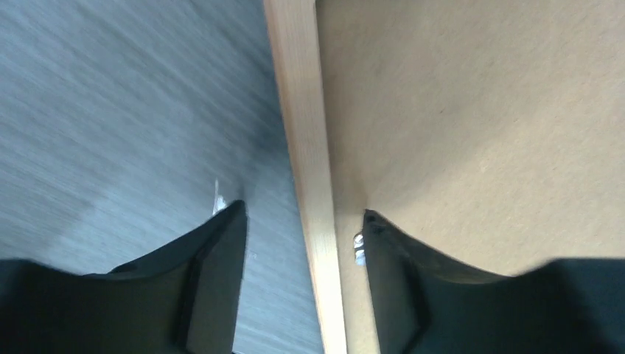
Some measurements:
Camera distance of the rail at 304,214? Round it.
16 centimetres
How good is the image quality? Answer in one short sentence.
The picture is soft and somewhat blurry, with little fine detail.
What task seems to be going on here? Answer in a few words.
Positioning the gripper around a strip
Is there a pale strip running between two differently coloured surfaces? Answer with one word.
Yes
